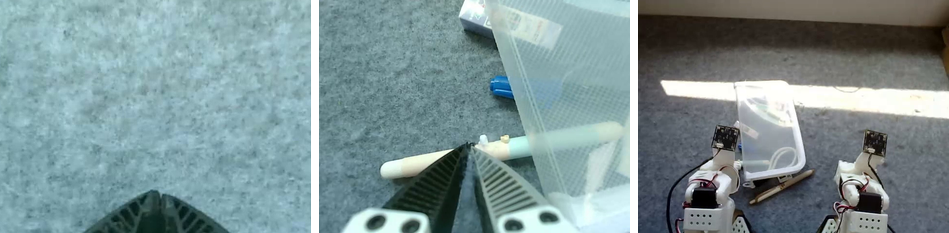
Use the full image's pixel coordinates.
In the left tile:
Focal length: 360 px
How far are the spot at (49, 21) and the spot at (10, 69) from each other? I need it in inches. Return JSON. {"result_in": 1.0}
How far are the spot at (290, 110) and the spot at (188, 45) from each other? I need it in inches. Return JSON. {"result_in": 1.9}
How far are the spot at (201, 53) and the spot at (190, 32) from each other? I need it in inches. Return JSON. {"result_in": 0.4}
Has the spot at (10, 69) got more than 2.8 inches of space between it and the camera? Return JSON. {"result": true}
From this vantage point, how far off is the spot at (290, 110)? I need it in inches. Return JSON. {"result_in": 5.4}
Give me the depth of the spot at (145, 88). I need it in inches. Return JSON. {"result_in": 5.8}
